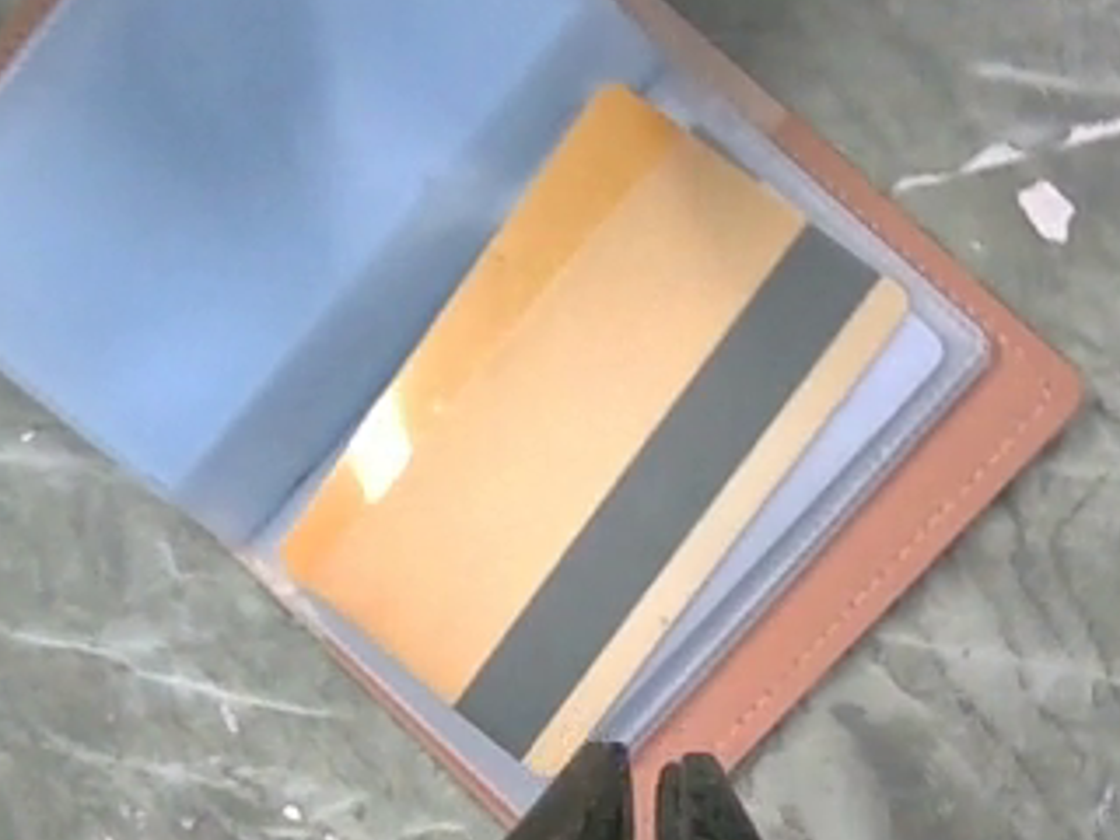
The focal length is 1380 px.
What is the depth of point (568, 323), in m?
0.19
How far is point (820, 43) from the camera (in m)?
0.20
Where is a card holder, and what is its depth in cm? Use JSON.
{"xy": [232, 162], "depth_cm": 19.6}
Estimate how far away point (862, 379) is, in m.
0.19
